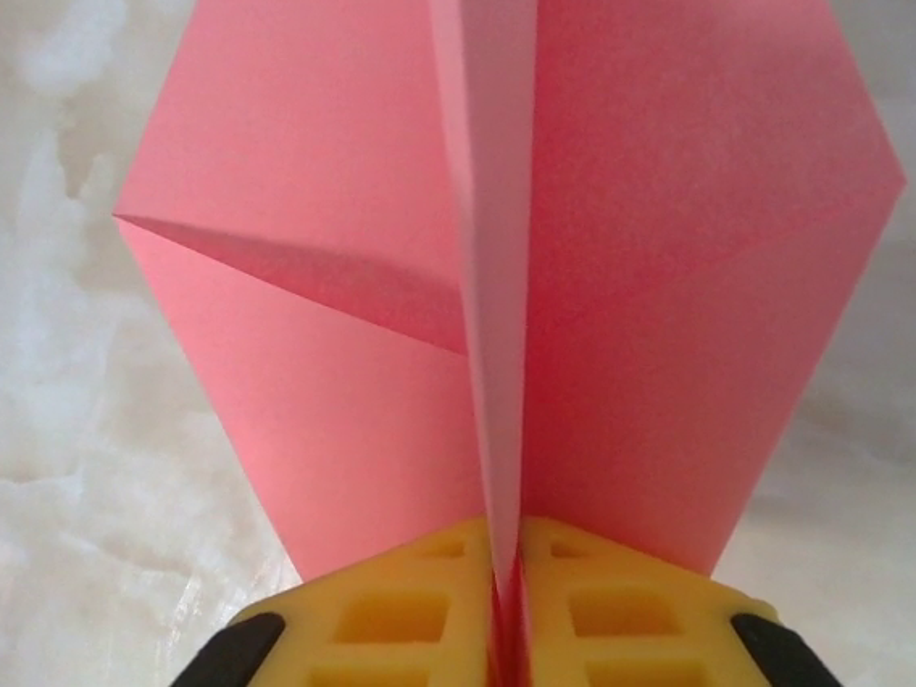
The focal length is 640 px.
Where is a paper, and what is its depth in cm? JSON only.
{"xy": [371, 223], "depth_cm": 7.9}
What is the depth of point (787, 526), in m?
0.109
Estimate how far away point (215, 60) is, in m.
0.082
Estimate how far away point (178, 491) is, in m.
0.127
